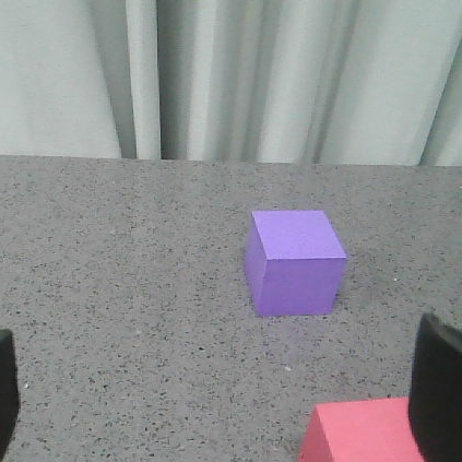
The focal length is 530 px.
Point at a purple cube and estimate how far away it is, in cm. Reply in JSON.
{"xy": [296, 257], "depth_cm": 38.8}
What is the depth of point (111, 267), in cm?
45.3
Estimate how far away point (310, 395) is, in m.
0.364
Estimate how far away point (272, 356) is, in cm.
38.9
